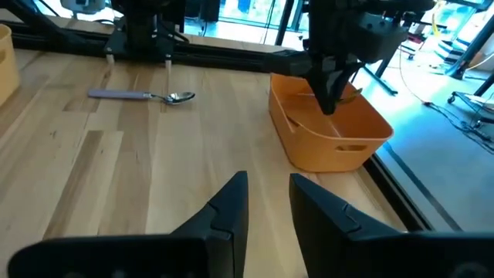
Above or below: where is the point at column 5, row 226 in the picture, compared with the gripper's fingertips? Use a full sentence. The point at column 5, row 226 appears below the gripper's fingertips in the picture.
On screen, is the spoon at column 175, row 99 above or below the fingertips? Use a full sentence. In the image, the spoon at column 175, row 99 is above the fingertips.
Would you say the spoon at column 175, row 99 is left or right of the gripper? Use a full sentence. With respect to the fingers, the spoon at column 175, row 99 is located on the left.
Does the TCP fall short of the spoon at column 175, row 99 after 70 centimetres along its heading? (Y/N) N
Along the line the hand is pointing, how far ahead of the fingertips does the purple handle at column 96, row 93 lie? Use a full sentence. Depth-wise, along the approach, the purple handle at column 96, row 93 lies in front of the fingers by 0.301 metres.
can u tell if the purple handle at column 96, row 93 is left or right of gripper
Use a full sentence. The purple handle at column 96, row 93 is positioned to the gripper's left.
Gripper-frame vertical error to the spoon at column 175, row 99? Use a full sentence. The gripper's vertical error to the spoon at column 175, row 99, expressed in its own frame, is 0.029 metres down.
